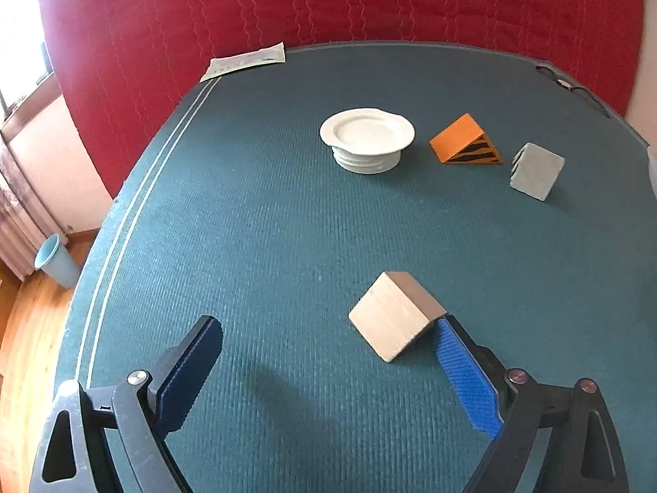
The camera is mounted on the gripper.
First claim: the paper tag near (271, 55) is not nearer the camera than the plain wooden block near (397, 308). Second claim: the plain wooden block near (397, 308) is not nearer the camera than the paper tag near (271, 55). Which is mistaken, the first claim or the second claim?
the second claim

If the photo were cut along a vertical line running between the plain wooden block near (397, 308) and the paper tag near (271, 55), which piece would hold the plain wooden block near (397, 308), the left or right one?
right

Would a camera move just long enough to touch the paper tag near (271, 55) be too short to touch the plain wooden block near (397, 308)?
no

